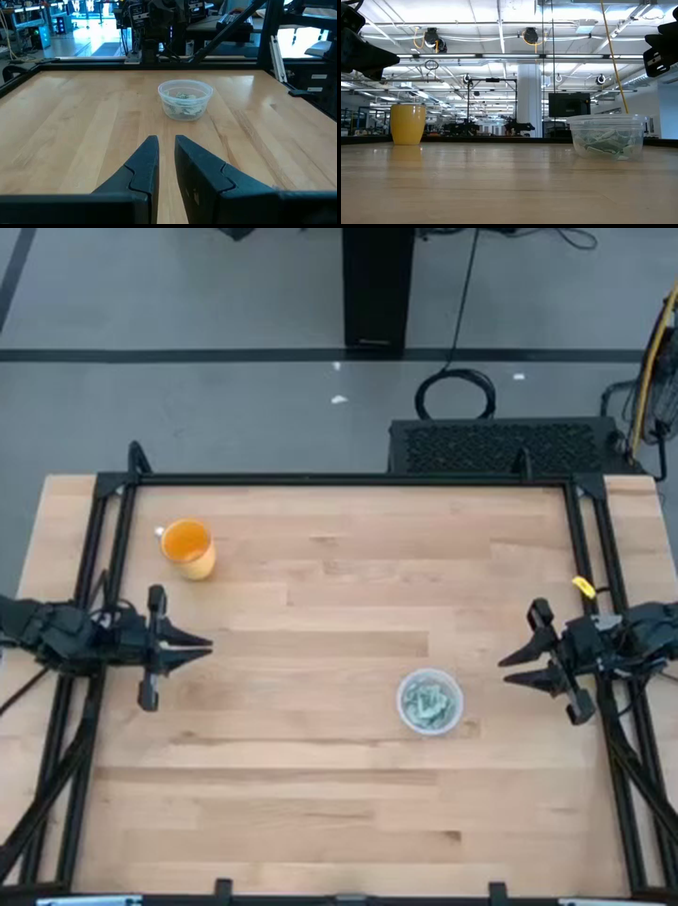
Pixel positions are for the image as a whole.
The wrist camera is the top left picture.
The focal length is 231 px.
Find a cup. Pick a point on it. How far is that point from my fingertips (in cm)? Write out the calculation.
Where the fingertips would meet: at (165, 142), depth ≈ 11.0 cm
Cup: at (184, 100), depth ≈ 41.4 cm
Ahead = object depth − fingertip depth = 41.4 − 11.0 = 30.4 cm
Right of the fingertips ≈ 6.4 cm
Down from the fingertips ≈ -2.3 cm
Total distance = √(ahead² + right² + down²) = √(30.4² + 6.4² + (-2.3)²) = 31.2 cm
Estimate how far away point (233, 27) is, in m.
0.709
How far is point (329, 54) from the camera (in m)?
0.731
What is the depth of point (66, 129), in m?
0.423
